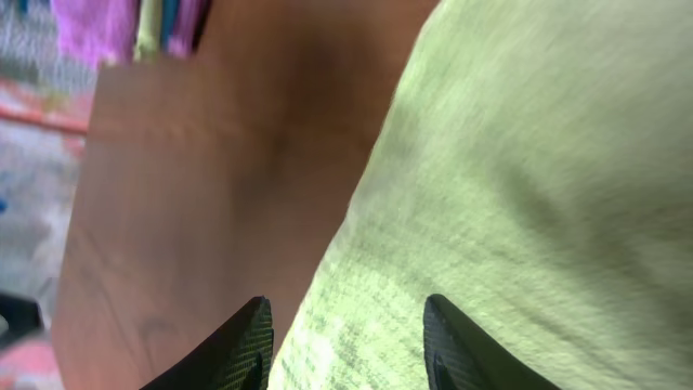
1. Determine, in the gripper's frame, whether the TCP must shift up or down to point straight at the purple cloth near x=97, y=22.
up
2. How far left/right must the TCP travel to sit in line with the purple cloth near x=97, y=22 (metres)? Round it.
0.25 left
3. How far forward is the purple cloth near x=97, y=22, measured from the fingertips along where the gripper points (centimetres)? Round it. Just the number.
32
